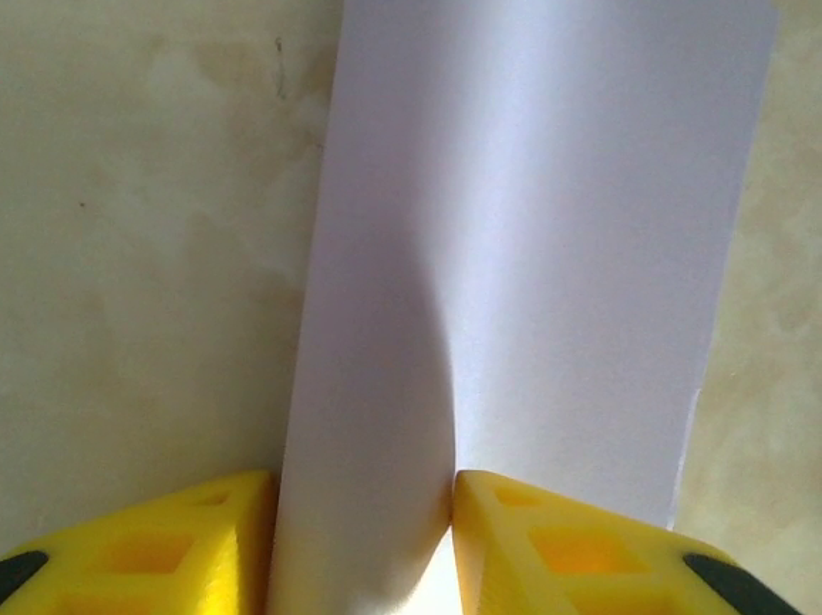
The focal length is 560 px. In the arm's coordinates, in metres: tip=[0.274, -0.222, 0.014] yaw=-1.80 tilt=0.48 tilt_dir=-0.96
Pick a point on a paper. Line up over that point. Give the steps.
Paper: pixel (545, 107)
Spot straight below the gripper: (362, 497)
Offset right in the picture ≈ 0.034 m
Offset up in the picture ≈ 0.066 m
Picture right, in the arm's axes = (cos(yaw), sin(yaw)) = (cos(-1.80), sin(-1.80)) = (-0.227, -0.974)
Picture up, in the arm's axes = (-sin(yaw), cos(yaw)) = (0.974, -0.227)
Move = offset right × picture right + offset up × picture up = 0.034 × (-0.227, -0.974) + 0.066 × (0.974, -0.227) = (0.057, -0.048) m
Goal = tip + move = (0.274, -0.222) + (0.057, -0.048) = (0.331, -0.270) m
Length of the move = √(0.057² + (-0.048)²) = 0.075 m
Lined up to begin with (within 0.02 m)? 0.075 ≥ 0.02, so no
